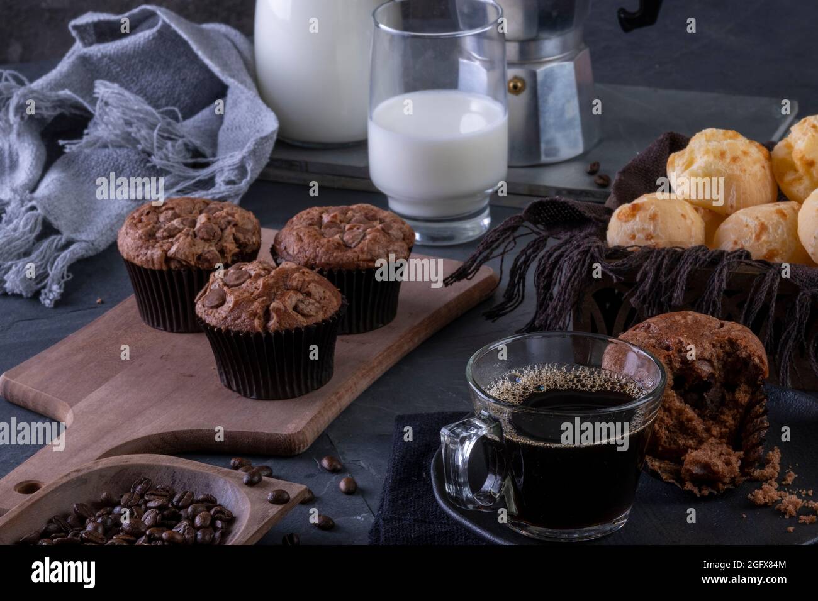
At full length, the chocolate chip muffin at (706, 400) measures close to 0.080 metres.
The nearer to the camera, of the muffin paper liner at (275, 358) and the glass coffee cup at (555, 434), is the glass coffee cup.
From the lens, the cheese bread ball at (724, 165) is about 0.803 metres away.
Straight-line distance, the muffin paper liner at (275, 358) to the chocolate chip muffin at (706, 400): 0.204 metres.
The glass coffee cup at (555, 434) is approximately 0.091 metres in width.
